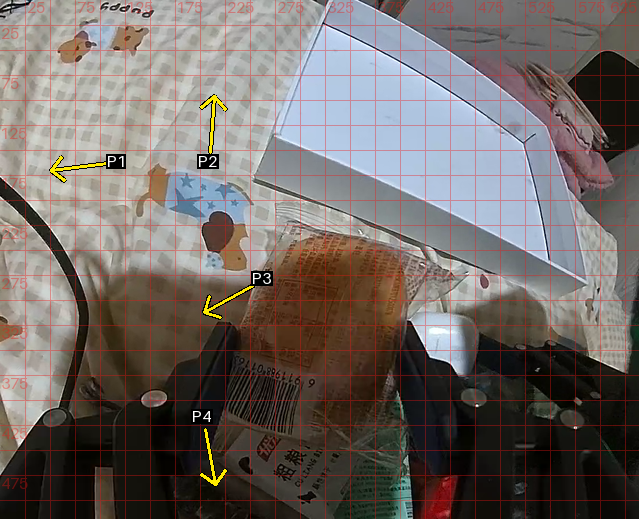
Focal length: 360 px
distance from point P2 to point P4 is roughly 20.8 centimeters
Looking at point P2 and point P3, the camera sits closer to point P3.
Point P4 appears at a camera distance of 12.0 centimeters.
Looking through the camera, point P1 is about 17.3 centimeters away.
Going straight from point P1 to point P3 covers 14.2 centimeters.
